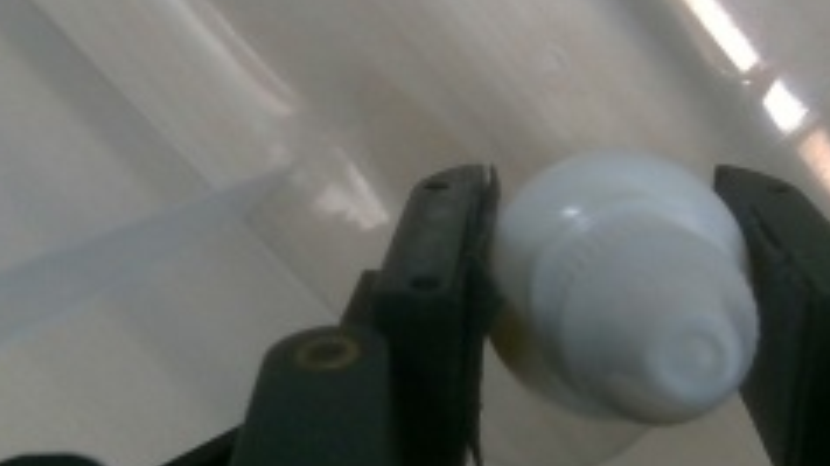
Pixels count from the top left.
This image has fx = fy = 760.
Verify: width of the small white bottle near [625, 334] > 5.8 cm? No.
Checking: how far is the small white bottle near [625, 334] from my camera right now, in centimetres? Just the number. 7.1
